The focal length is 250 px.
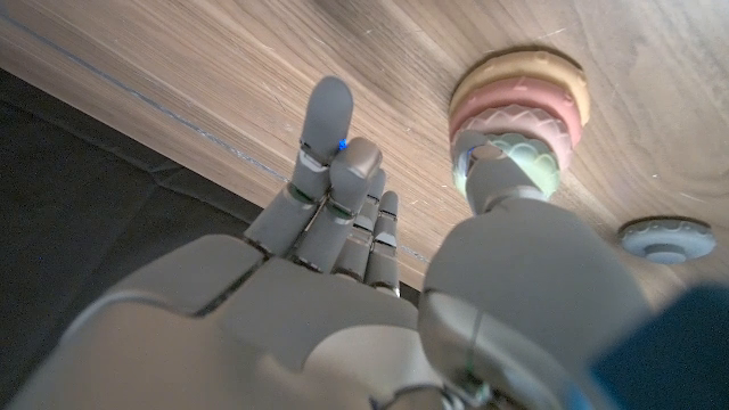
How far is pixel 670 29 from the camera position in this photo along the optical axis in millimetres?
132

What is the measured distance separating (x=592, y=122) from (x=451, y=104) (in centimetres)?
10.1

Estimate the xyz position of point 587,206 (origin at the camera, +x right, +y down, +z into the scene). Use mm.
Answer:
(221, -7, 257)

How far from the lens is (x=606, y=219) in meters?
0.263

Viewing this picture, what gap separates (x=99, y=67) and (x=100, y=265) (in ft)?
1.180

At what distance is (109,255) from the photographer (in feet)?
1.718

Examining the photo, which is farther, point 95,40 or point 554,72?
point 95,40

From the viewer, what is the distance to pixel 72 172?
531 millimetres

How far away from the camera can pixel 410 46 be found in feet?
0.611

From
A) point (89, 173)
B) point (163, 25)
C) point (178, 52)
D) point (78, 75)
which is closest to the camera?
point (163, 25)

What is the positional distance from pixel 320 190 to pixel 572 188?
260 millimetres

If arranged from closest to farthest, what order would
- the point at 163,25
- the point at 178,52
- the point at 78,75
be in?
the point at 163,25 → the point at 178,52 → the point at 78,75

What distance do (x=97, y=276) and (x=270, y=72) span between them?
0.565m

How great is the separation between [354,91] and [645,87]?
204mm

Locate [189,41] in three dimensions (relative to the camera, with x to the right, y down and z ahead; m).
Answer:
(-0.185, -0.165, 0.262)

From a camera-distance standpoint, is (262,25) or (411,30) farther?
(262,25)

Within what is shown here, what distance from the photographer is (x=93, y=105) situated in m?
0.498

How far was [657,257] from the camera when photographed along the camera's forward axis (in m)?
0.245

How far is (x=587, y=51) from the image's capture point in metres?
0.152

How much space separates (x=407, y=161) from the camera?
11.76 inches

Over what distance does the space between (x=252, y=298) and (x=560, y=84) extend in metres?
0.191

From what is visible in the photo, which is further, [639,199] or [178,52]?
[178,52]

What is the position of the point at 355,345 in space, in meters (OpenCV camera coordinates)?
(-0.003, 0.028, 0.058)
